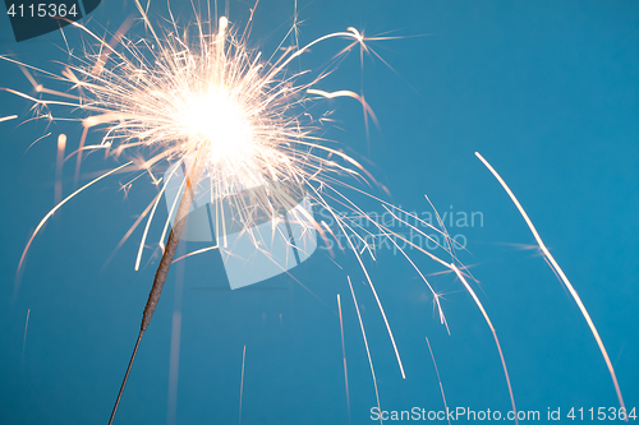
Camera-to-sparkler wire stick at (165, 262) range? I need it in centimeters. Just the number.
12
